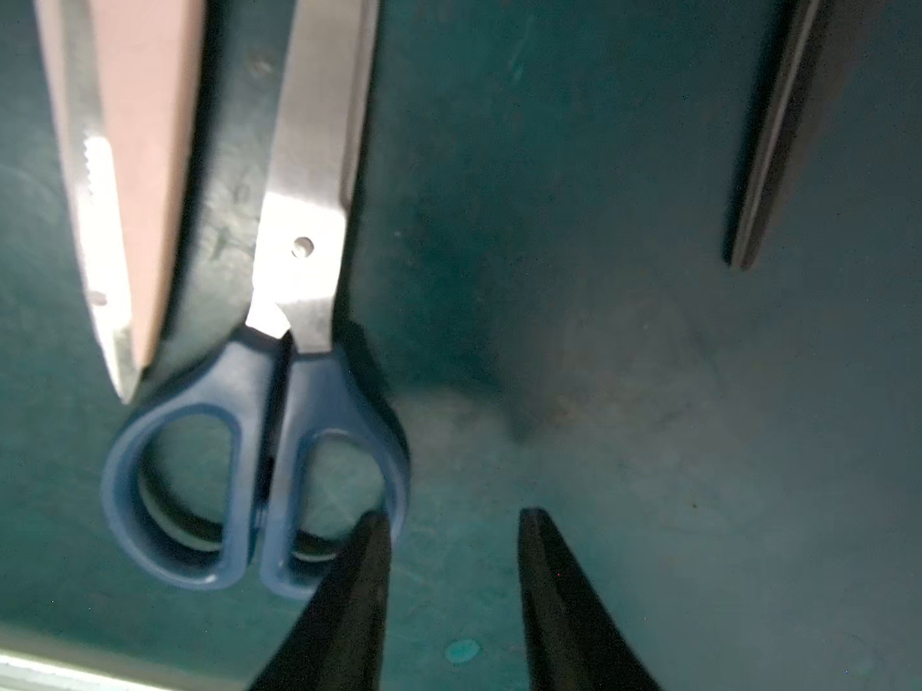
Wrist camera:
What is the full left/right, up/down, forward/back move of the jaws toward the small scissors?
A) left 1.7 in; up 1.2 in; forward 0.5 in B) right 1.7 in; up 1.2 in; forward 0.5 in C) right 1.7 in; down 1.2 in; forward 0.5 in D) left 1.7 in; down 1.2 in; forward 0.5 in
A
